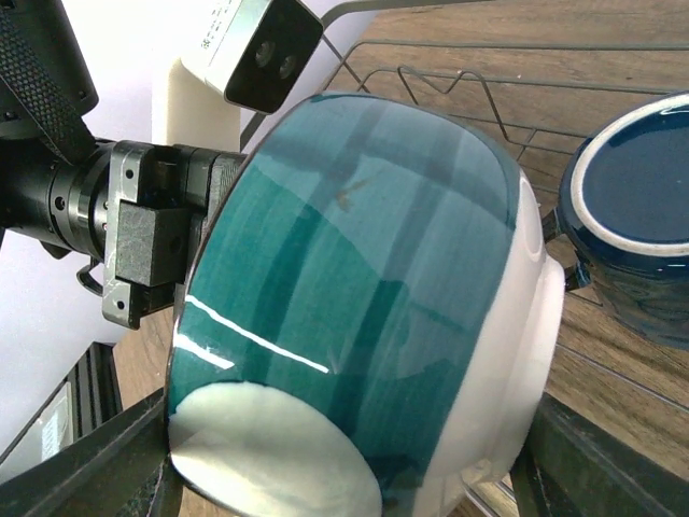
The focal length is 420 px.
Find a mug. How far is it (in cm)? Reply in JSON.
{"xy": [367, 325], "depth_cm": 7.5}
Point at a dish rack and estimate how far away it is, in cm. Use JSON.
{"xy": [477, 96], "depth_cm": 38.4}
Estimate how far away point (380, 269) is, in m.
0.08
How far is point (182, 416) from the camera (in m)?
0.08
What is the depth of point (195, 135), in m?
0.17
